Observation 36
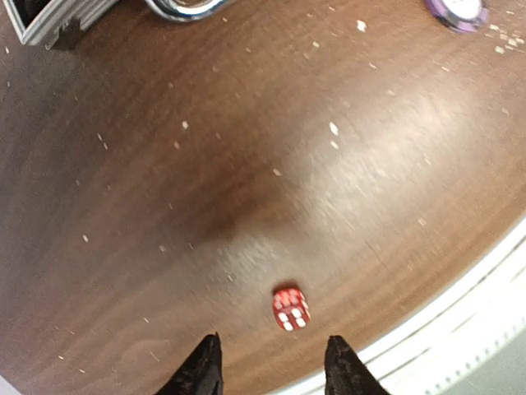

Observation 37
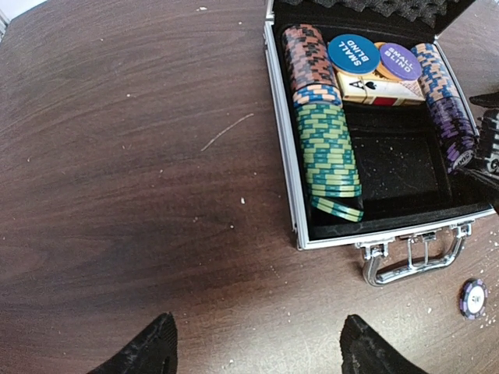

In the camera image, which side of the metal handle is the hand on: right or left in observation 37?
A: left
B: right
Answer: A
